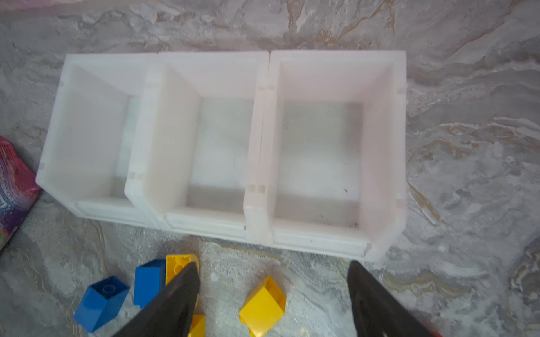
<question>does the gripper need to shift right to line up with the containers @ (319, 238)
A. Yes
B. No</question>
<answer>A</answer>
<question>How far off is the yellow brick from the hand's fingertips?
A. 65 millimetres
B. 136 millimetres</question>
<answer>B</answer>
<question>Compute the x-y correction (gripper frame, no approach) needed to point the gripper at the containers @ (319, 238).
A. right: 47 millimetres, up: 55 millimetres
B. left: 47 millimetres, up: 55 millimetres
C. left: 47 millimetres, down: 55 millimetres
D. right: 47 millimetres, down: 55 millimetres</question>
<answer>D</answer>
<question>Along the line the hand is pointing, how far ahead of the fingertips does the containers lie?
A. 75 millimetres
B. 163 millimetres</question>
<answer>A</answer>
